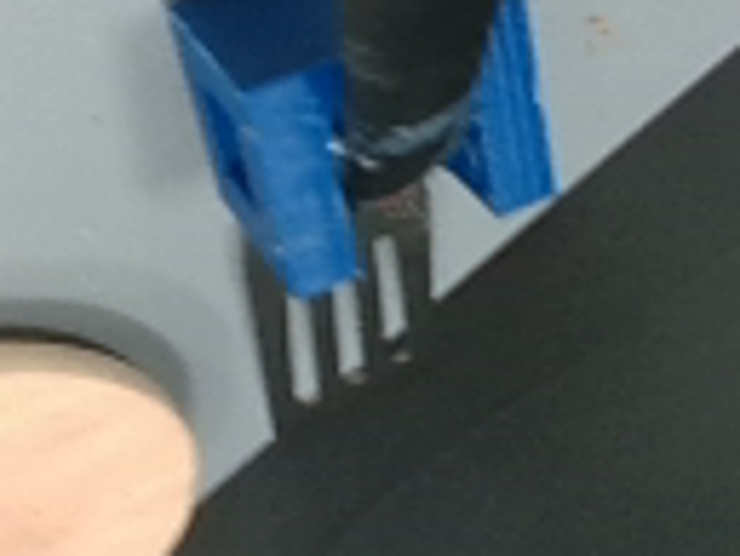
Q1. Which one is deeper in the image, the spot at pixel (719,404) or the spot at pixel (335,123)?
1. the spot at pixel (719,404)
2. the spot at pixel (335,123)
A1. 1.

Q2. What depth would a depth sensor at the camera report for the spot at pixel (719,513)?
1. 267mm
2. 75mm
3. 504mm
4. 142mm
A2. 3.

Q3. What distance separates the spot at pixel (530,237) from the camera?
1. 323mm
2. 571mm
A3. 2.

